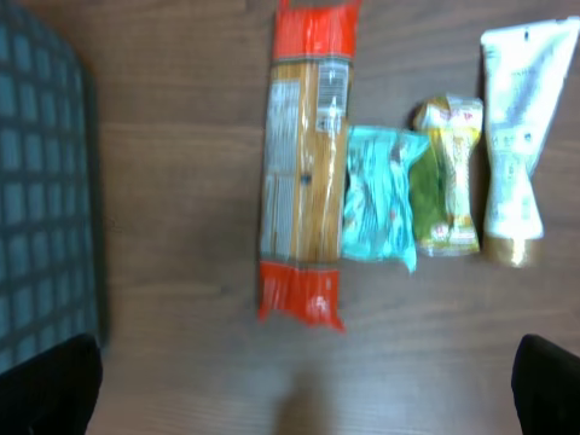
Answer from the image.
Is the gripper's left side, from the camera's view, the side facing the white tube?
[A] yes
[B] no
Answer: [B] no
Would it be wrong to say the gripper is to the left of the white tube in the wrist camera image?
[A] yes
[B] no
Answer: [B] no
